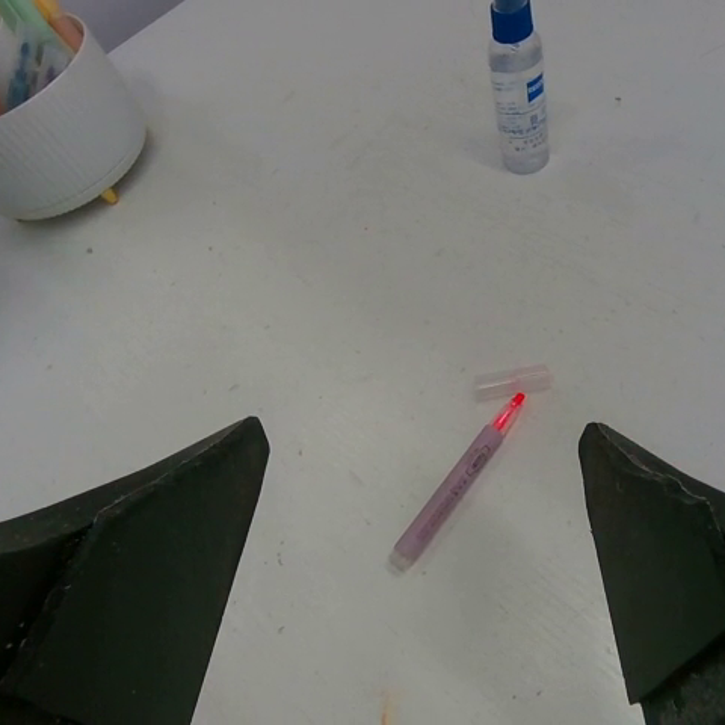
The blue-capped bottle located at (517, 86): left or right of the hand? right
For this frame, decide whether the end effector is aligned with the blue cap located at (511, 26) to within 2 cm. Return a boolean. False
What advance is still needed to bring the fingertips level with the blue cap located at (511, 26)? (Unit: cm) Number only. 26.8
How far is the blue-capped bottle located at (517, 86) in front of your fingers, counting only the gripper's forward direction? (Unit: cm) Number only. 26.8
